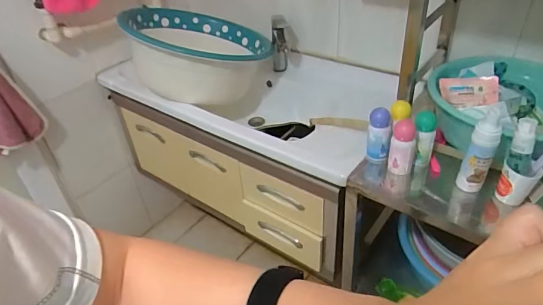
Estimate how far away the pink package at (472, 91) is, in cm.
81.5
